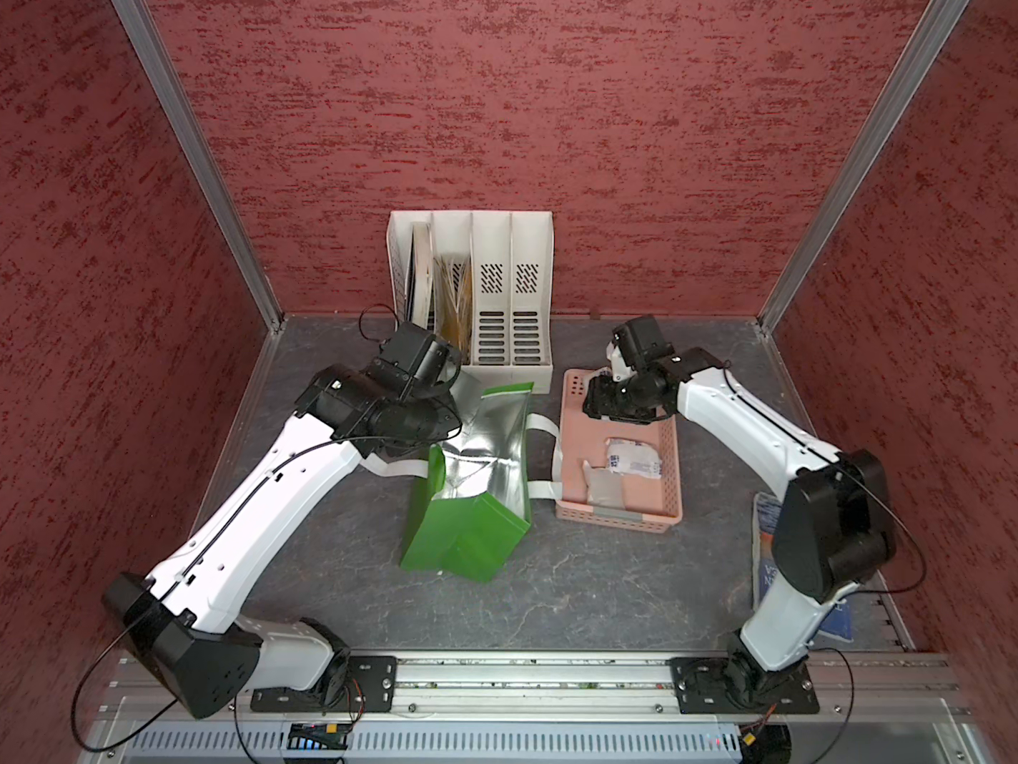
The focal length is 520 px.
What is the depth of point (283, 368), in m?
1.143
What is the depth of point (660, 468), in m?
0.957
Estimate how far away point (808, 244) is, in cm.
107.4
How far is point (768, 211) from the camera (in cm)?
104.7
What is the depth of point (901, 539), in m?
0.865
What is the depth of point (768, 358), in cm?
120.2
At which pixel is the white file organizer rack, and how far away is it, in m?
(472, 286), 1.045 m
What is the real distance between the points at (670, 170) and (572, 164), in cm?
18.8
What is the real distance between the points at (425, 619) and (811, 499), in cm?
60.0
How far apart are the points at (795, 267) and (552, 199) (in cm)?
55.5
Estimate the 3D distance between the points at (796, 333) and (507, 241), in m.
0.689
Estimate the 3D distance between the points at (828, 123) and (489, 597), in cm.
100.0
